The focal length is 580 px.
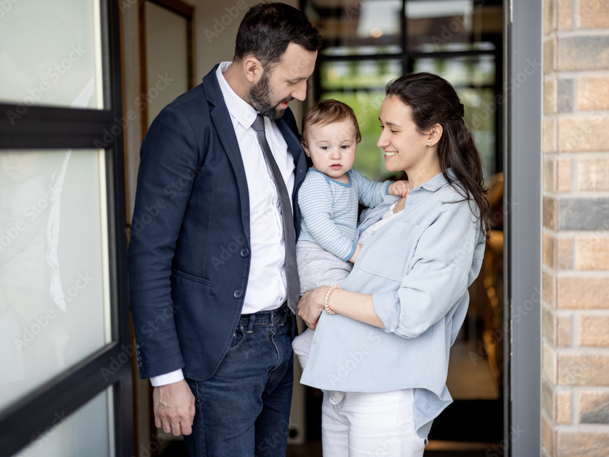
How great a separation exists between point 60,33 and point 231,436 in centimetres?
125

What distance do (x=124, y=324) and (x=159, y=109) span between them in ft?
5.48

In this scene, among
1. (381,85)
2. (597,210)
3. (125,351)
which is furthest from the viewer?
(381,85)

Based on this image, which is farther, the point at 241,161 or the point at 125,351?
the point at 125,351

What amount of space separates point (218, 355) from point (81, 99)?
89 cm

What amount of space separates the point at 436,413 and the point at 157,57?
263 cm

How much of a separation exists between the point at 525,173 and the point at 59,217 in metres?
1.30

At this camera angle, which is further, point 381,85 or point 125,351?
point 381,85

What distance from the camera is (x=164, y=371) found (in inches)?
59.3

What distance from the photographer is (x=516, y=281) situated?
150 cm

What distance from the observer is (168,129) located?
4.92ft

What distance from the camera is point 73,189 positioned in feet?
5.76

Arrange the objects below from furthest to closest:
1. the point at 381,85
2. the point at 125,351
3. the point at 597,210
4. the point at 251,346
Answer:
the point at 381,85 > the point at 125,351 > the point at 251,346 > the point at 597,210

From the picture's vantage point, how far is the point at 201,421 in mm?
1623

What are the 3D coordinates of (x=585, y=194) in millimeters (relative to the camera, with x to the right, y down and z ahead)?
(667, -81, 1363)

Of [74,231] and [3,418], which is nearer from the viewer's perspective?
[3,418]

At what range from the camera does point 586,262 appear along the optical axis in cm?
137

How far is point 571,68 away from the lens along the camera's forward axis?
1354 millimetres

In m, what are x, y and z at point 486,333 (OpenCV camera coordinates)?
(1.53, 0.88, 4.86)

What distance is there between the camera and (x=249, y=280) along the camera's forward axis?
1.62 meters

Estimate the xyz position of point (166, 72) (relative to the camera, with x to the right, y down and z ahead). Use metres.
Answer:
(-0.81, -0.92, 3.42)

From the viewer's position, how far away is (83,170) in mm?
1787

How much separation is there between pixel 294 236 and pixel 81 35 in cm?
90
